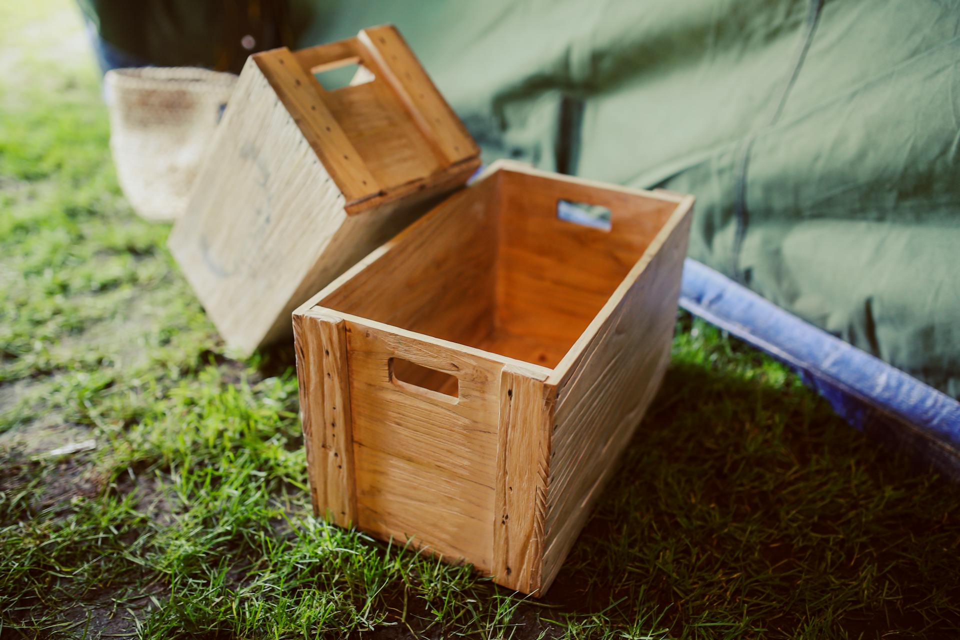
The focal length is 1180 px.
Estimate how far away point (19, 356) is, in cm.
173.8
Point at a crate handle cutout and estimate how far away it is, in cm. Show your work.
Location: (423, 380)
Opposite edges: (387, 366), (459, 393)
Span in the image = sqrt((459 - 387)^2 + (393 - 366)^2) = 77 px
Actual span ≈ 10.4 cm
Distance = focal length * actual span / span in the image = 1180 * 10.4 / 77 = 159.4 cm
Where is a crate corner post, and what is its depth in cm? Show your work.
Location: (521, 478)
Opposite edges: (519, 589), (525, 368)
Span in the image = sqrt((525 - 519)^2 + (589 - 368)^2) = 221 px
Actual span ≈ 23.7 cm
Distance = focal length * actual span / span in the image = 1180 * 23.7 / 221 = 126.5 cm
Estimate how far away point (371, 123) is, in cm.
154.7
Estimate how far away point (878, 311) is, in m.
1.549
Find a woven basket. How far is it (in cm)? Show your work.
Location: (163, 132)
Opposite edges: (144, 217), (177, 67)
Span in the image = sqrt((177 - 144)^2 + (217 - 67)^2) = 154 px
Actual span ≈ 26.5 cm
Distance = focal length * actual span / span in the image = 1180 * 26.5 / 154 = 203.1 cm
